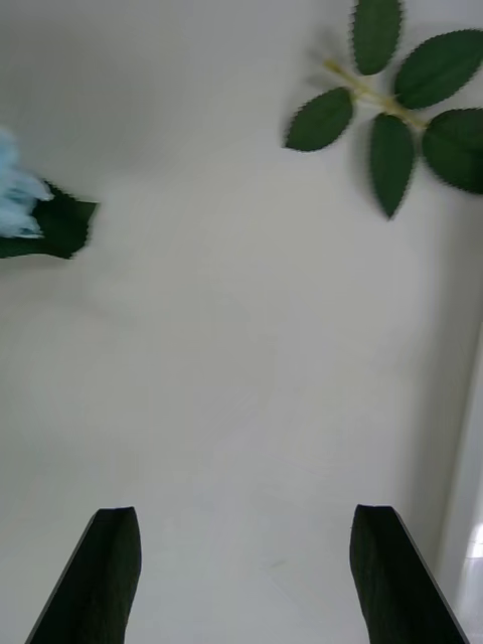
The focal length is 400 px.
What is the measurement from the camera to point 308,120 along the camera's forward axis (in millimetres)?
231

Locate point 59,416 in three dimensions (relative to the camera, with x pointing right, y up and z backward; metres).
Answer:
(-0.119, -0.063, -0.266)

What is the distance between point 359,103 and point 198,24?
4.18 inches

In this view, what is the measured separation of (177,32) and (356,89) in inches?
4.39

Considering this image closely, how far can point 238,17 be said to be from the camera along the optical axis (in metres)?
0.230

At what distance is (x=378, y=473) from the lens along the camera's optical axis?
265 millimetres

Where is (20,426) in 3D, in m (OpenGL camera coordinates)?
(-0.147, -0.070, -0.267)

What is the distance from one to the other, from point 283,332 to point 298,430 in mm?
67

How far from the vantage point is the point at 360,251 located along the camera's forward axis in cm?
24.6

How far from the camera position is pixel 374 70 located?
0.216 metres

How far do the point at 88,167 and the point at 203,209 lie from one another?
0.076 m

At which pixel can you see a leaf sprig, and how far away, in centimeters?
(393, 102), 23.1 centimeters

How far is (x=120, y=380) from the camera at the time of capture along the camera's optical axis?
261 mm

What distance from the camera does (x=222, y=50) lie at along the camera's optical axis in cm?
23.3

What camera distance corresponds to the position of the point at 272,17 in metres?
0.230

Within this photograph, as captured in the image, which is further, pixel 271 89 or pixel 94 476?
pixel 94 476

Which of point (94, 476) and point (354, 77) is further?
point (94, 476)
